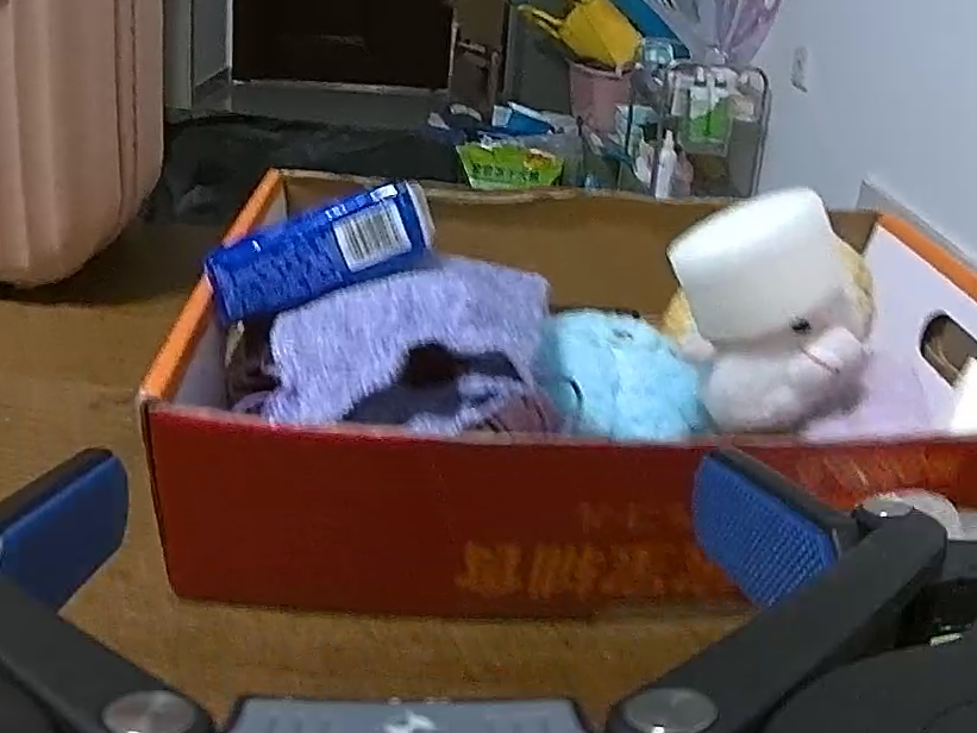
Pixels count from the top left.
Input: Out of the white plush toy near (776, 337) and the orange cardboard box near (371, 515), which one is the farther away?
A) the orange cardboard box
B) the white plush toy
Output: B
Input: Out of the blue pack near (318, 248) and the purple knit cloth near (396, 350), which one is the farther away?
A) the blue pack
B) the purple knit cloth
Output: A
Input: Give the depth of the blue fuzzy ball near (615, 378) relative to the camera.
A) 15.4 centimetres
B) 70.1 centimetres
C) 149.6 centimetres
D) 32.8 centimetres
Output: D
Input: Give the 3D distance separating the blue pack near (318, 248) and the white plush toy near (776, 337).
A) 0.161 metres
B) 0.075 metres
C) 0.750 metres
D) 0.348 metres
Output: A
